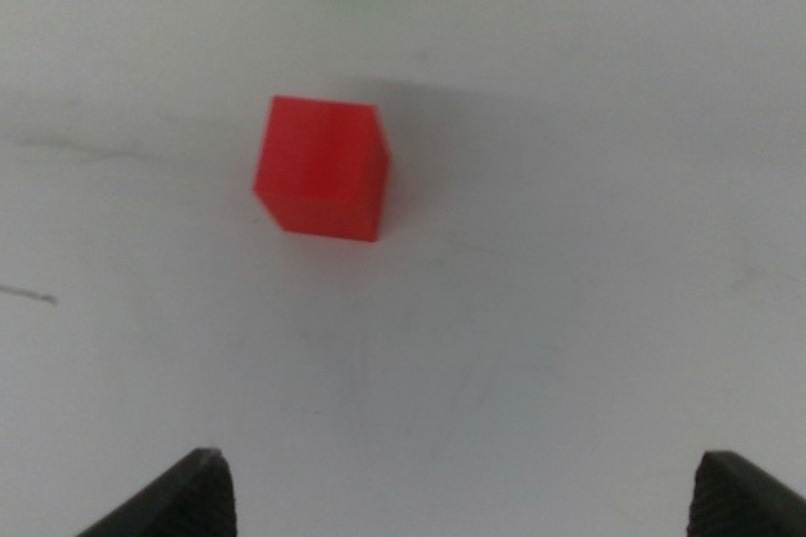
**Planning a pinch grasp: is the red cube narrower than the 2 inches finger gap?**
No

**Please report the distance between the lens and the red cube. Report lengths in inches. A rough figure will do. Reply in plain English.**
13 inches from the camera.

